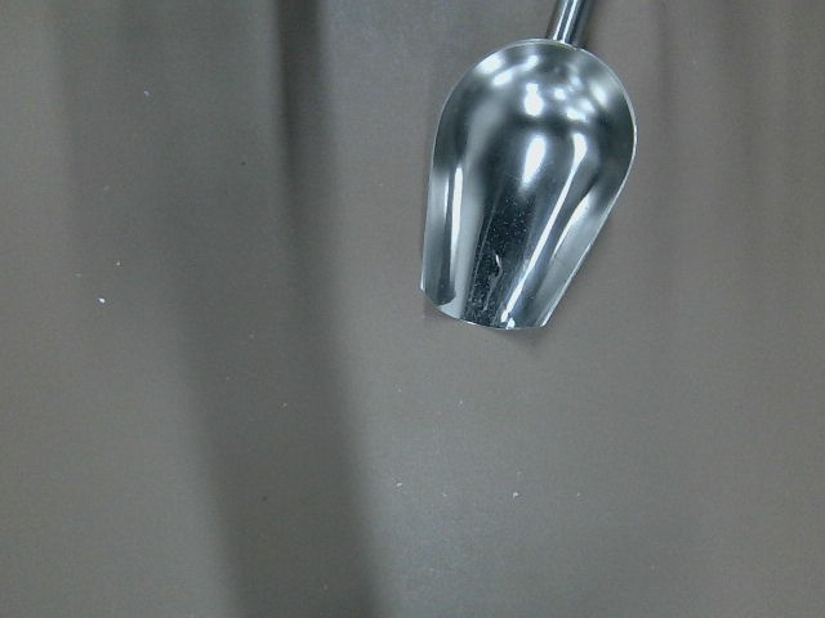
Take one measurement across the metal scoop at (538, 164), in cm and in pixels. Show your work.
Real size ≈ 9.7 cm
Endpoints: (437, 131), (619, 191)
Apparent size = √((619 - 437)² + (191 - 131)²) = 192 px
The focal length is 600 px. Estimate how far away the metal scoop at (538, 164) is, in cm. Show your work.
Distance from the camera = focal length · real size / apparent size = 600 · 9.7 / 192 = 30.3 cm
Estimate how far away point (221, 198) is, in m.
0.333
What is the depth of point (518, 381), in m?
0.341
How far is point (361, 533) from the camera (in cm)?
35.2
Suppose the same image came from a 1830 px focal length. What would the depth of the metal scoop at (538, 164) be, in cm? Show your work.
Distance from the camera = focal length · real size / apparent size = 1830 · 9.7 / 192 = 92.5 cm
